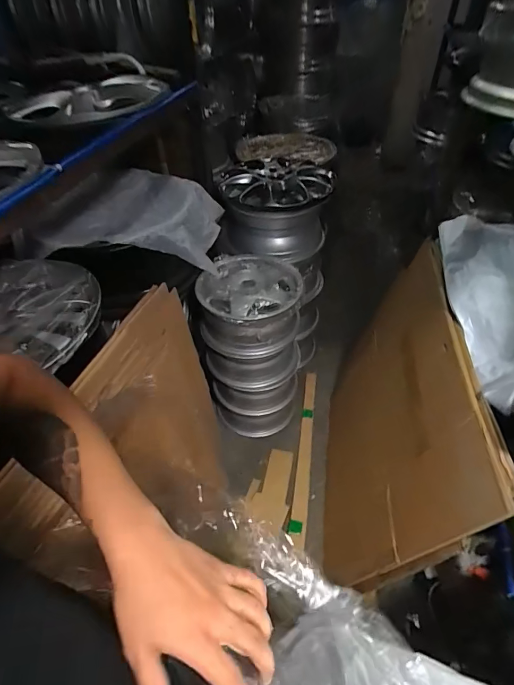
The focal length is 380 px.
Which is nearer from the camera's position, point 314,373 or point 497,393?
point 497,393

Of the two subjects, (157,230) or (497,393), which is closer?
(497,393)

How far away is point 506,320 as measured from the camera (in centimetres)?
91.4

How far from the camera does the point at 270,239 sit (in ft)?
5.143

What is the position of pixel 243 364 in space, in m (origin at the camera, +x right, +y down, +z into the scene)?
(-0.051, 0.086, 1.480)

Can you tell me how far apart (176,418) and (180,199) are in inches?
31.47

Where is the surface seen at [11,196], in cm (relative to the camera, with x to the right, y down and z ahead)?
(-41.7, -24.8, 64.2)

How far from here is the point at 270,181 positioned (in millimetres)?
1520

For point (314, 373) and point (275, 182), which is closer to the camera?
point (275, 182)

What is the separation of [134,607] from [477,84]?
5.415 feet

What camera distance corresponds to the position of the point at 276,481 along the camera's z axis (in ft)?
5.258

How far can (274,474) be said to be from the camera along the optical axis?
162.0cm

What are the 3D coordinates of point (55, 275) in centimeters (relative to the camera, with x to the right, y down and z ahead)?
(-59.7, -19.9, 111.7)

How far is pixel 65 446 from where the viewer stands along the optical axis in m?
0.366

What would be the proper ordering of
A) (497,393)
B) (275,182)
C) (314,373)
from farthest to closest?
(314,373) → (275,182) → (497,393)

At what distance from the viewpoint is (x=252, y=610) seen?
1.127ft

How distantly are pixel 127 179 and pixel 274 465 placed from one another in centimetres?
135.0

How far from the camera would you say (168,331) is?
965 mm

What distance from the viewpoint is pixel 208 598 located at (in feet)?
1.065

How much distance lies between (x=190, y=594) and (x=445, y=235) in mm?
1058

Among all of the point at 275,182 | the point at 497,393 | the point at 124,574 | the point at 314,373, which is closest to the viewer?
the point at 124,574

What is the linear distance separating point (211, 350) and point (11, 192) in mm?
968

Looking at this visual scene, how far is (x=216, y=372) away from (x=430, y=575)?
3.465ft
